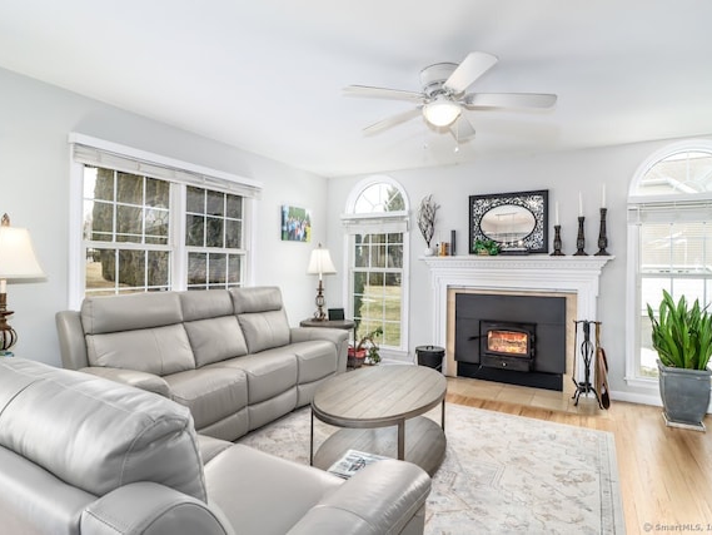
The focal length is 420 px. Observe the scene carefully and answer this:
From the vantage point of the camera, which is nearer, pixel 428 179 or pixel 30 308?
pixel 30 308

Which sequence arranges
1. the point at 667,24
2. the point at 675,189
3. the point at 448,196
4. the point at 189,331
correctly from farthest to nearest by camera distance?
1. the point at 448,196
2. the point at 675,189
3. the point at 189,331
4. the point at 667,24

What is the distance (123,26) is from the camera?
2.16 m

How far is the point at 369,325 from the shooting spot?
550 cm

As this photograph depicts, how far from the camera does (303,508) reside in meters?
1.40

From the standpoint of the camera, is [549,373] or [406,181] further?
[406,181]

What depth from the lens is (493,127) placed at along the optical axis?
3644 millimetres

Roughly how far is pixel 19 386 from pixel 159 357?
1970 millimetres

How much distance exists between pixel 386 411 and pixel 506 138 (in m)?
2.89

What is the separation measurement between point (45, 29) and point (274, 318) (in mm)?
2719

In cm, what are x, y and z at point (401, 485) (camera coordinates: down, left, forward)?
(67, -14, 128)

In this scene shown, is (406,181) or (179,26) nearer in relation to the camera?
(179,26)

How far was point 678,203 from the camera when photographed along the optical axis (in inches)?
151

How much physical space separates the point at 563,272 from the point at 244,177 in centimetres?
346

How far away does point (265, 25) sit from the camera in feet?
7.04

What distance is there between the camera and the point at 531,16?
2017 millimetres

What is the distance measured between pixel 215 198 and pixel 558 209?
3.54 metres

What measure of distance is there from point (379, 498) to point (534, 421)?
2.77 m

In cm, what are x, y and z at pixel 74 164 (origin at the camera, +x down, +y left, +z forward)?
(-74, 204, 301)

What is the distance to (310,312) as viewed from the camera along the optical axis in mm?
5526

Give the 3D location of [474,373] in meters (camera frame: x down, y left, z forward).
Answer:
(1.22, -1.36, 4.77)

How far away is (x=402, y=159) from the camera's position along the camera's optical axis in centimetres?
470

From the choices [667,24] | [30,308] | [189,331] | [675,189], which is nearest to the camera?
[667,24]
